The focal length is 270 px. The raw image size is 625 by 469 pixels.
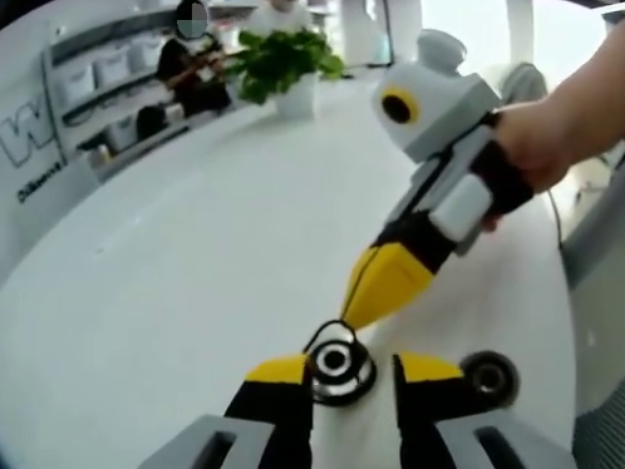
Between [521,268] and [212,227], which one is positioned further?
[212,227]

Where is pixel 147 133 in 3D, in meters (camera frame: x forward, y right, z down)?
(1.761, -1.370, -0.797)

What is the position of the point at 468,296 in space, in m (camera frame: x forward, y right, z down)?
(0.171, 0.115, 0.047)

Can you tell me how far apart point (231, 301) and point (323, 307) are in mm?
81

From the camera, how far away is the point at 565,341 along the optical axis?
0.367 ft

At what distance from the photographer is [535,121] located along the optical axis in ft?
0.387

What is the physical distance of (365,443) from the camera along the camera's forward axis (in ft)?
0.363

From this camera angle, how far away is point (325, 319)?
18.6cm

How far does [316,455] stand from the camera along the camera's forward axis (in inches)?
4.33

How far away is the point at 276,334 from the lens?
18.4 centimetres

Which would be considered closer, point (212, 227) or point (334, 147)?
point (212, 227)

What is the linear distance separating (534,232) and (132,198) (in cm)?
71.4

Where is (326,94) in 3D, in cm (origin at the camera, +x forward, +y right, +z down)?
(110.0, 5.0, -63.7)

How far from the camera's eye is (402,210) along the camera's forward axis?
0.165 metres

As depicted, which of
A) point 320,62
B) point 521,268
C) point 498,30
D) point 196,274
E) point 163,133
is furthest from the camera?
point 498,30

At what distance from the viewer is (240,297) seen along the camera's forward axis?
21.9cm

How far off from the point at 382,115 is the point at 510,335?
17.8 cm

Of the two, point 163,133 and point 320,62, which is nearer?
point 320,62

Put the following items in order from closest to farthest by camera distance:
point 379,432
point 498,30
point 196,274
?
1. point 379,432
2. point 196,274
3. point 498,30

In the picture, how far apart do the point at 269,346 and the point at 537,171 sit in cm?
22.6

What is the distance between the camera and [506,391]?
9.4 centimetres

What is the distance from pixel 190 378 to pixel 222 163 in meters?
0.454

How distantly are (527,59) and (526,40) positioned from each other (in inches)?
14.89
